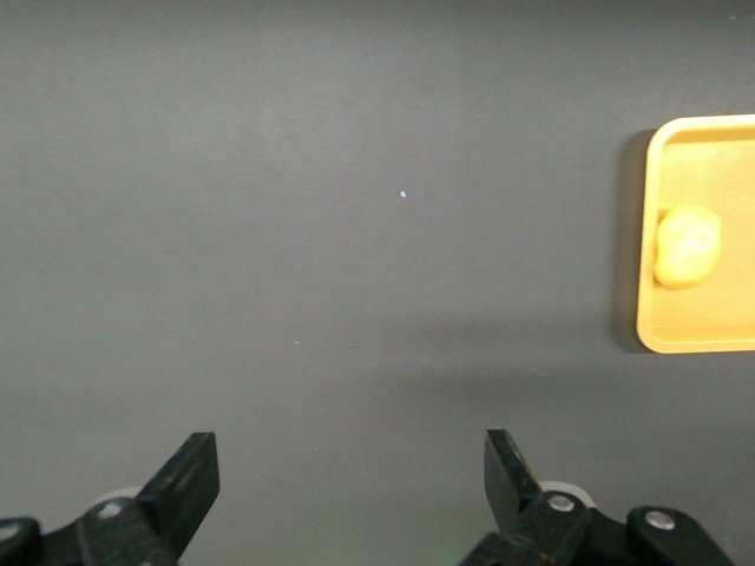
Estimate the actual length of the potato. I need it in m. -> Approximately 0.091 metres
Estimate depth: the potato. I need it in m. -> Approximately 0.485 metres
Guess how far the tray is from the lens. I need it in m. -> Approximately 0.534 metres
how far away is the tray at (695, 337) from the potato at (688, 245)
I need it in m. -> Approximately 0.122 metres
